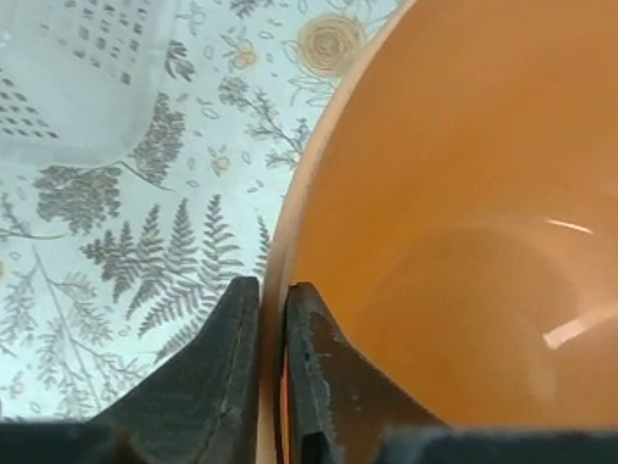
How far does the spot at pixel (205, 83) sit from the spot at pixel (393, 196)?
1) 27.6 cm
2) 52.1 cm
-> 1)
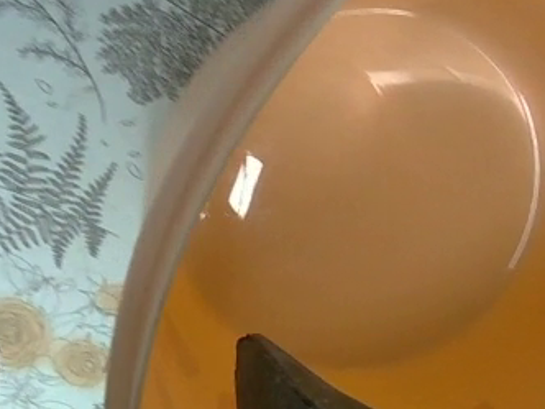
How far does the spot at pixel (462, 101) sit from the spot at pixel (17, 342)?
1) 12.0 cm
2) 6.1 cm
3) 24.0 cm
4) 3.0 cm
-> 3)
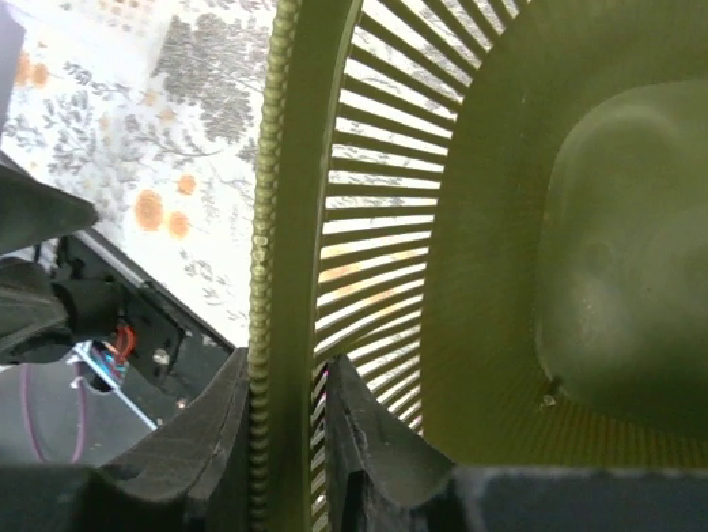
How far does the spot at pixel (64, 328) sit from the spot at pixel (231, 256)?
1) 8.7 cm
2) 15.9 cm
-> 2)
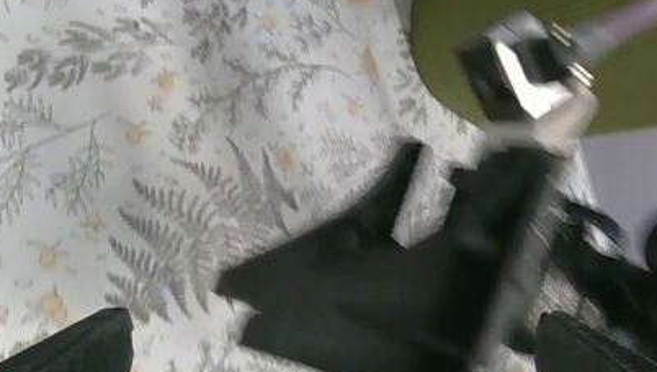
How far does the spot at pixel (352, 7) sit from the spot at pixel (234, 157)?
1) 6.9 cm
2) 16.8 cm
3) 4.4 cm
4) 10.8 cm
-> 2)
